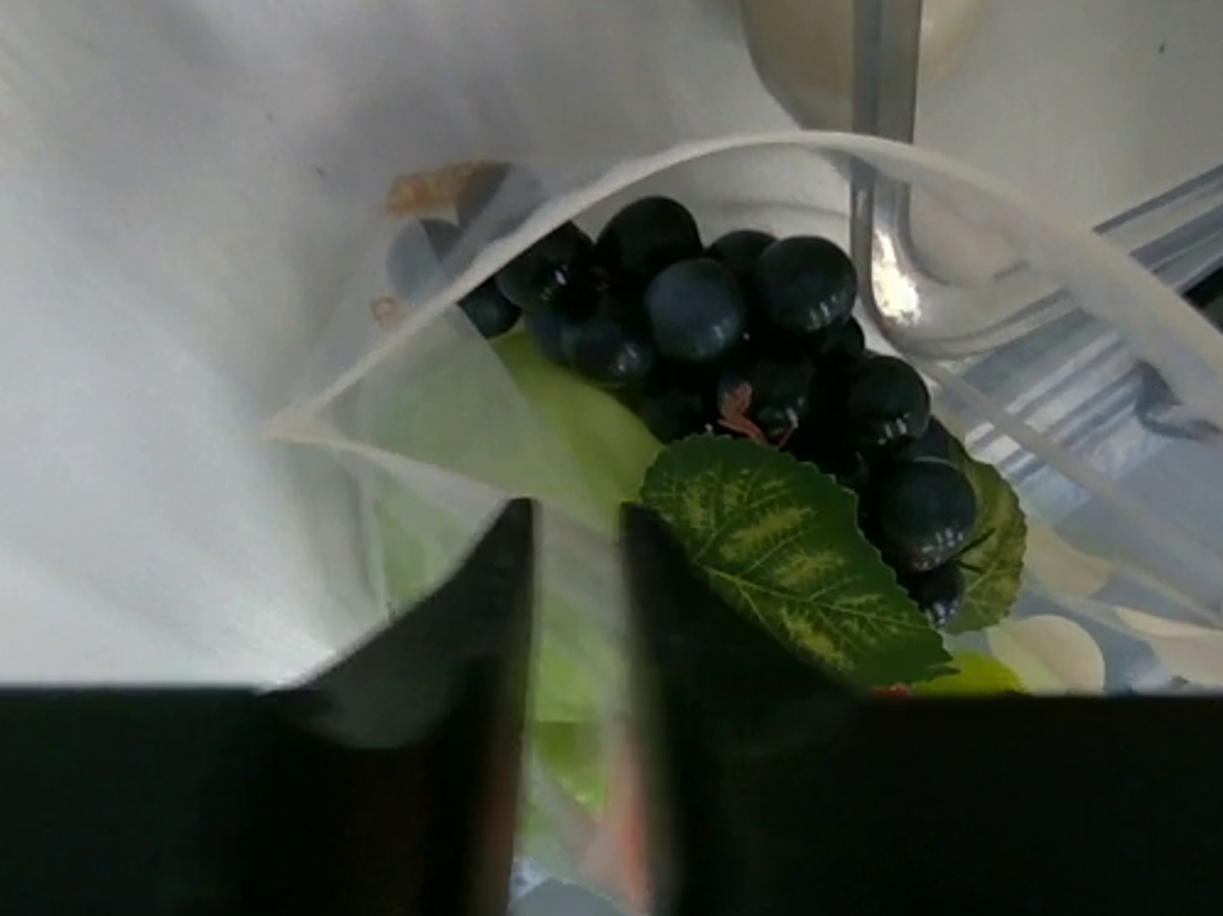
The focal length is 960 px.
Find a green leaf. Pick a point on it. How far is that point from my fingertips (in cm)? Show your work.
Where the fingertips would meet: pixel (583, 519), depth ≈ 14.9 cm
Green leaf: pixel (769, 526), depth ≈ 15.2 cm
Ahead = object depth - fingertip depth = 15.2 - 14.9 = 0.3 cm
Right of the fingertips ≈ 3.0 cm
Down from the fingertips ≈ 0.2 cm
Distance = √(ahead² + right² + down²) = √(0.3² + 3.0² + 0.2²) = 3.0 cm
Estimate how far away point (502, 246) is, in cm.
17.2
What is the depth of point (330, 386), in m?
0.23
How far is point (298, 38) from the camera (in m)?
0.19
